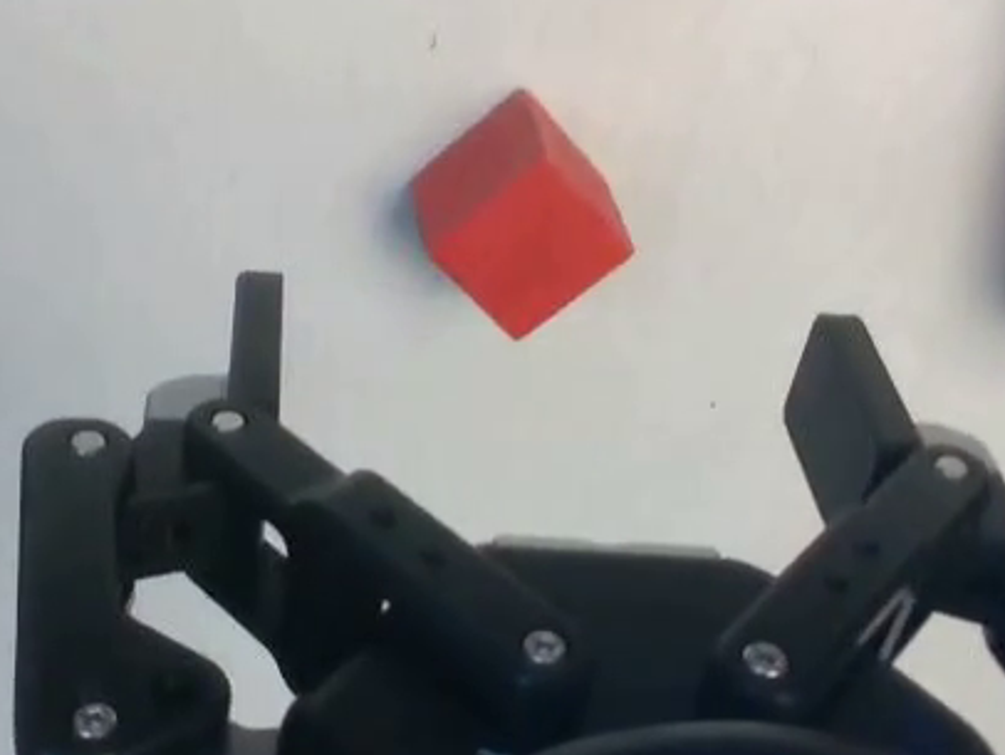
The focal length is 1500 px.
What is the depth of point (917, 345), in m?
0.58
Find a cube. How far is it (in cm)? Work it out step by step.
Location: (521, 221)
Edges: (456, 142), (578, 292)
Apparent size = √((578 - 456)² + (292 - 142)²) = 193 px
Physical size ≈ 6.6 cm
Distance = focal length × physical size / apparent size = 1500 × 6.6 / 193 = 51.3 cm
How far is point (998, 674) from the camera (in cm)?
70.4
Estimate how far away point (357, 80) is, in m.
0.49
